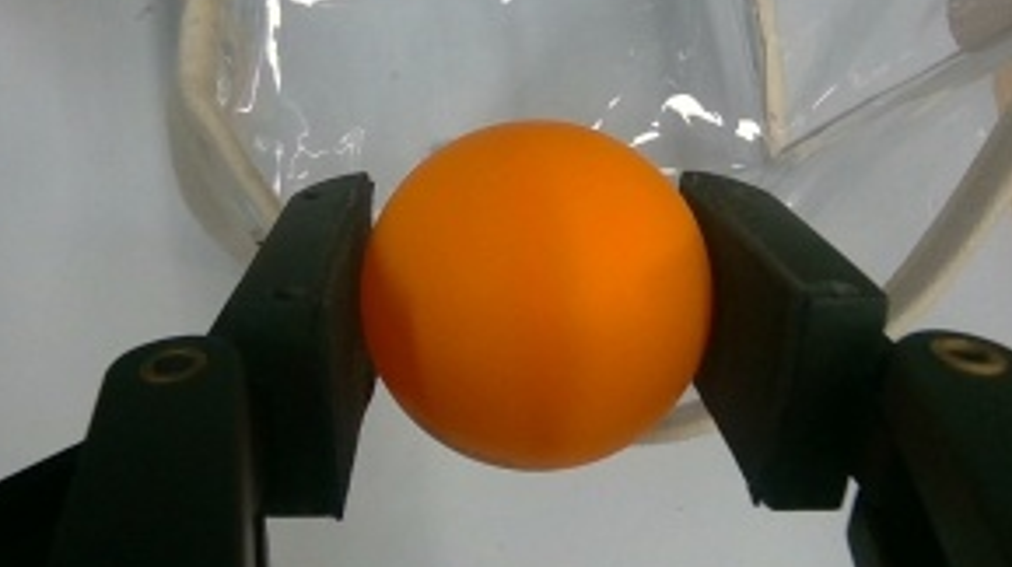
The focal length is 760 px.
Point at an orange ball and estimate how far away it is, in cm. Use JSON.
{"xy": [537, 267], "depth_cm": 8.5}
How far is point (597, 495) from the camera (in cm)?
32.6
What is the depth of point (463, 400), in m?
0.09
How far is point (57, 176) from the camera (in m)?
0.33
